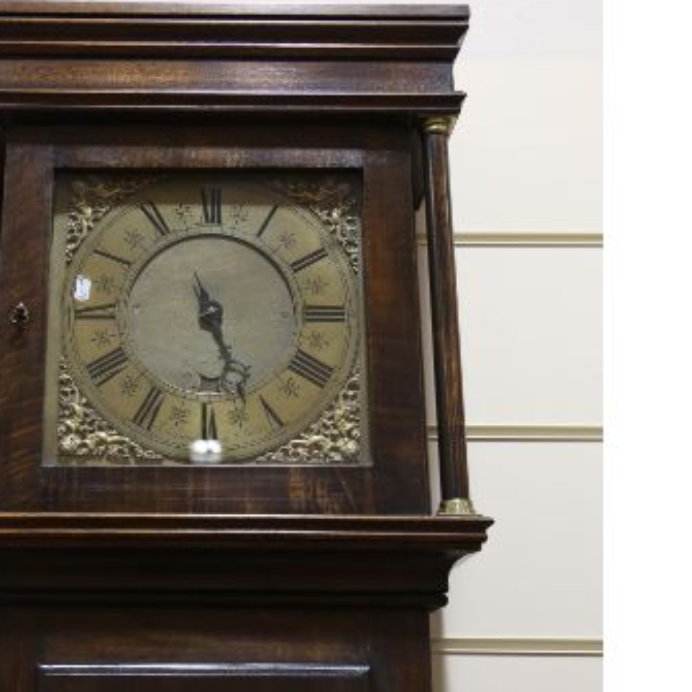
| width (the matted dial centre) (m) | 0.16 |
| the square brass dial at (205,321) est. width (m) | 0.28 |
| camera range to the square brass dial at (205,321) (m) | 1.84 |
